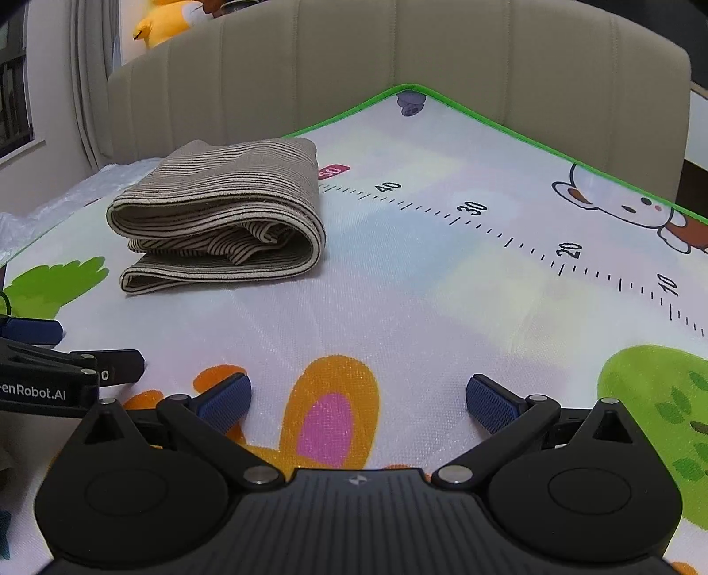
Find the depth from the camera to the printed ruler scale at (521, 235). The depth is 25.2 cm.
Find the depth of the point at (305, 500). The depth is 5.0 cm.
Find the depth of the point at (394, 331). The depth is 17.3 cm.
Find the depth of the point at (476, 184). The depth is 34.4 cm.
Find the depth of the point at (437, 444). The depth is 12.2 cm.
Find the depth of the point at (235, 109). The depth is 56.2 cm.
